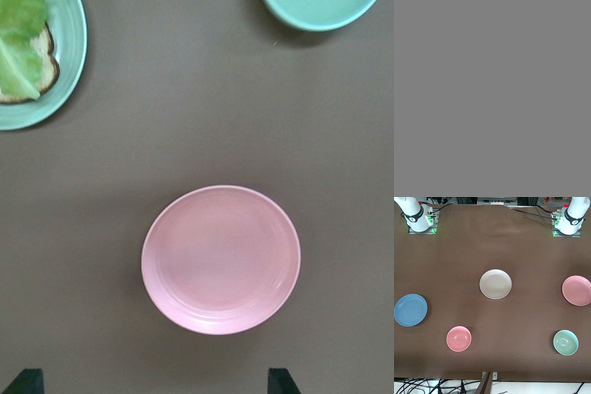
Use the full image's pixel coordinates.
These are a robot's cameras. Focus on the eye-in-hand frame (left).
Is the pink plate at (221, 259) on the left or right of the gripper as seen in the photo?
From what I can see, right.

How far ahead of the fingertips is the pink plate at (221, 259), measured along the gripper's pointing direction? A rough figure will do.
That'd be 0.33 m.

